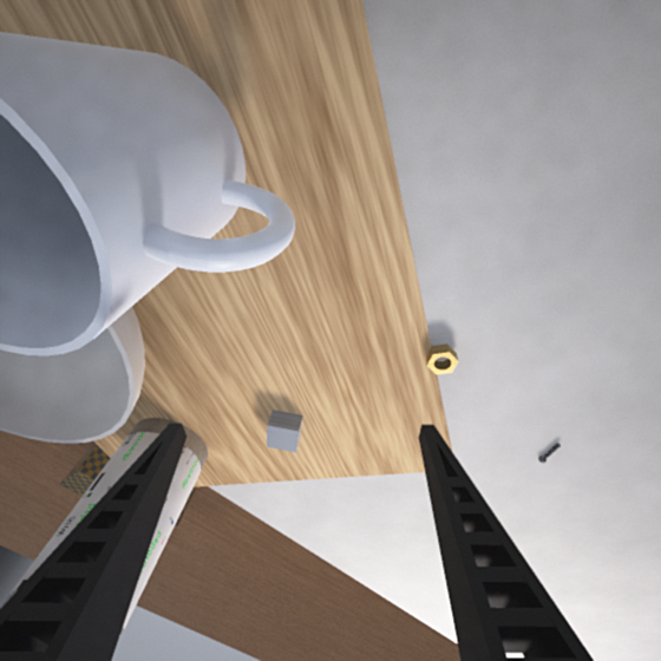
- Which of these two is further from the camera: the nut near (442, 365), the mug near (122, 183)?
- The nut
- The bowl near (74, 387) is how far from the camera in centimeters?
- Approx. 25.3 centimeters
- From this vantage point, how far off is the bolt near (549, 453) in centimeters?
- Approx. 25.4 centimeters
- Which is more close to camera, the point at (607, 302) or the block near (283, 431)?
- The point at (607, 302)
